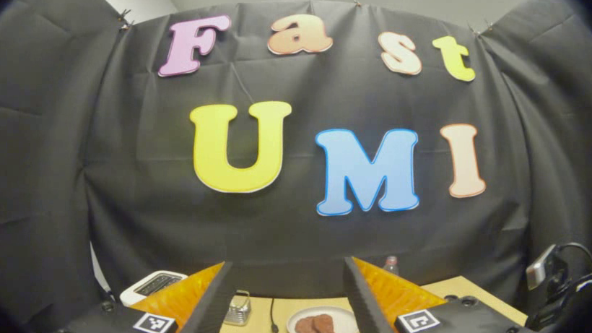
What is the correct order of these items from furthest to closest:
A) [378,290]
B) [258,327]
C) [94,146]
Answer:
[94,146] → [258,327] → [378,290]

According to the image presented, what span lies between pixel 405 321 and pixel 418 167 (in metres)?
0.79

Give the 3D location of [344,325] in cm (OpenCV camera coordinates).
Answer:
(14.9, 53.2, 51.9)

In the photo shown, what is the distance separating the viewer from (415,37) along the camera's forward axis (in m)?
0.81

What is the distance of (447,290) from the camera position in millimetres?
599

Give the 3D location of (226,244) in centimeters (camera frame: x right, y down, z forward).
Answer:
(-23.6, 30.6, 72.7)

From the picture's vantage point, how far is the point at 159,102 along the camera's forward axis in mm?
742

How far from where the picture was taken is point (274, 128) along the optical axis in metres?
0.75

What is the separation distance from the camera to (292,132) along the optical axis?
75.8 centimetres

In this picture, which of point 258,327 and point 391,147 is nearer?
point 258,327

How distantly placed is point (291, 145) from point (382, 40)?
2.155 ft

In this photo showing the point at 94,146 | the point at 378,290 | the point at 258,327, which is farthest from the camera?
the point at 94,146

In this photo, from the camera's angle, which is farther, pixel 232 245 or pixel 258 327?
pixel 232 245

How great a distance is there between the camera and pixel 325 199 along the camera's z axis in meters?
0.74

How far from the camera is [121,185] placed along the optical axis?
70.9 centimetres

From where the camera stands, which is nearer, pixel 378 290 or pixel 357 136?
pixel 378 290

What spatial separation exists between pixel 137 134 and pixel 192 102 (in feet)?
0.86

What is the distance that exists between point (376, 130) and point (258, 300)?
80.0cm

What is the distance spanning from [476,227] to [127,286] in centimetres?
152.7

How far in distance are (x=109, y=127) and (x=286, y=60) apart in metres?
0.79

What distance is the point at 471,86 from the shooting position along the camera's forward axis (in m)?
0.77

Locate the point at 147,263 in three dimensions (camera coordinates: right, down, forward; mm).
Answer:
(-582, 443, 704)

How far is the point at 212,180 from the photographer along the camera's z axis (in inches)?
28.75
